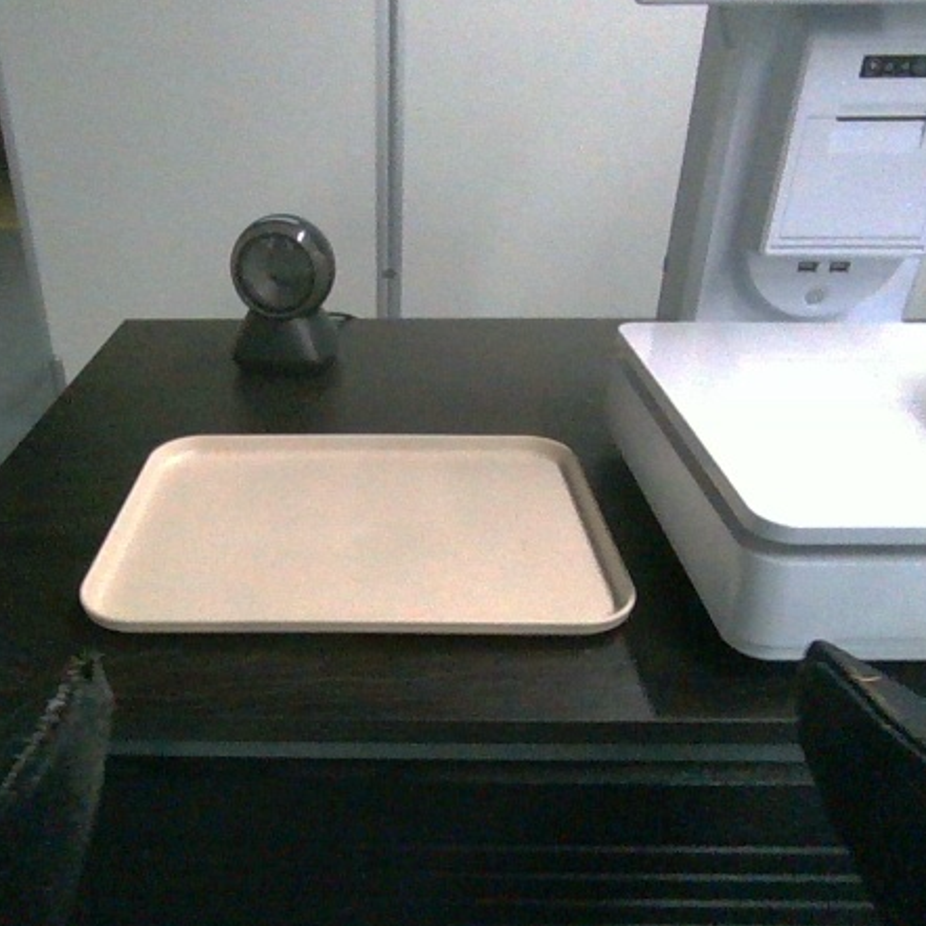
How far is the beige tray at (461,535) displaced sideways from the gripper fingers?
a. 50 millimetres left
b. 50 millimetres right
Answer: b
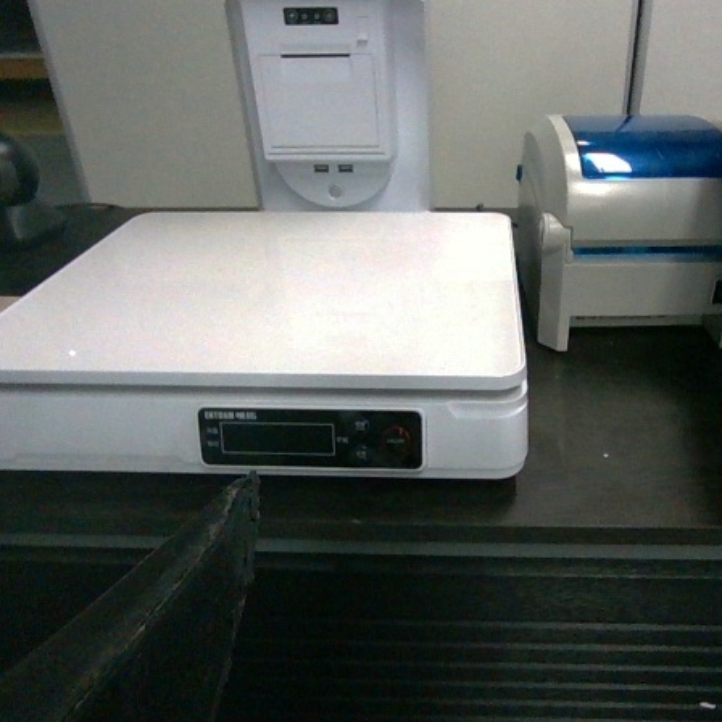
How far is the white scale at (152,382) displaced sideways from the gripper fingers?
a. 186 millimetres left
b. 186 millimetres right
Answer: a
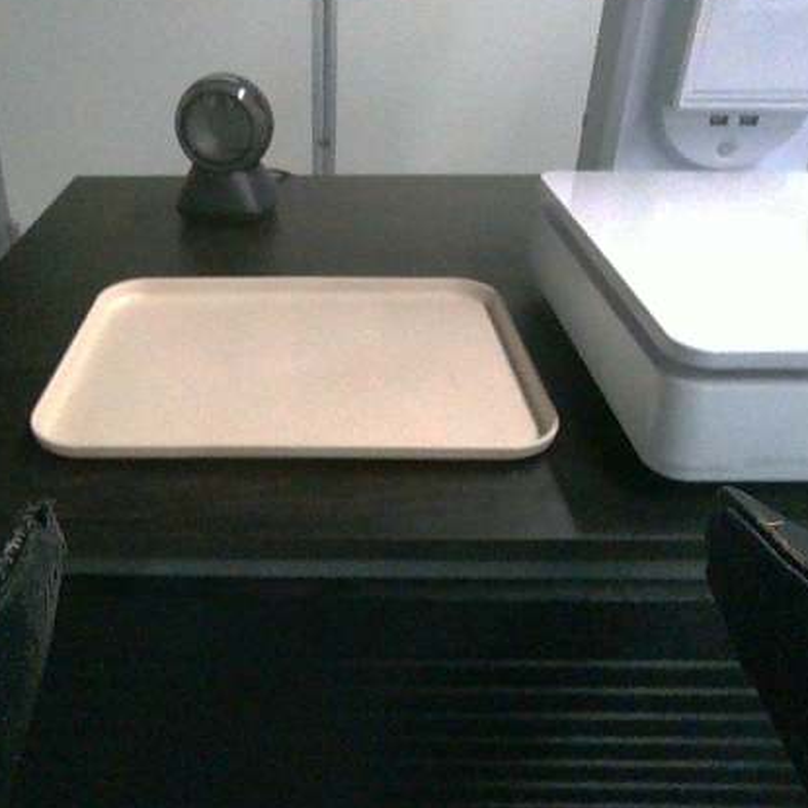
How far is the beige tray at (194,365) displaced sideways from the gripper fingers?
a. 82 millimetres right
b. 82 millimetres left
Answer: b
